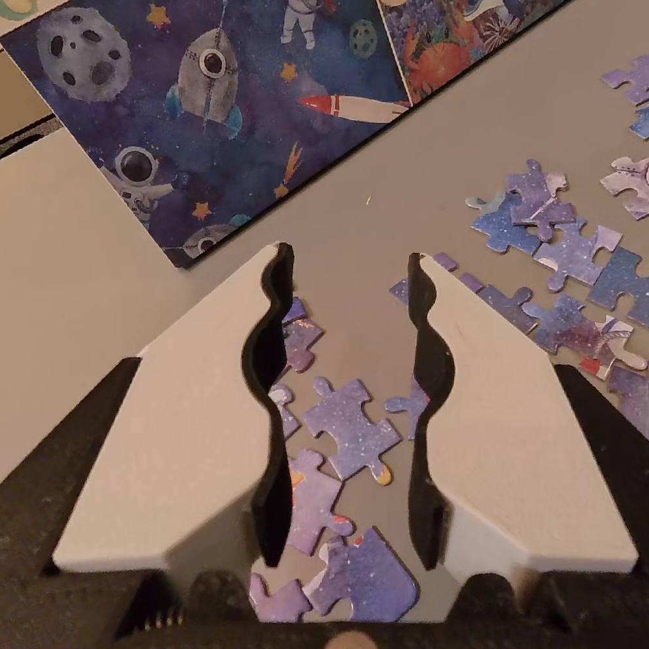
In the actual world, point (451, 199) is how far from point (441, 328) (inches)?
Approximately 6.4 inches.
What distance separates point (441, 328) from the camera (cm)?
Approximately 10.2 centimeters.
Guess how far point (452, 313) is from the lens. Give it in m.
Approximately 0.106 meters.
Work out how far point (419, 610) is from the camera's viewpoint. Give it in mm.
Approximately 172 millimeters.
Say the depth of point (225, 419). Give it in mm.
Approximately 84 millimeters.
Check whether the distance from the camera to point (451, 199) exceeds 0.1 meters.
Yes.
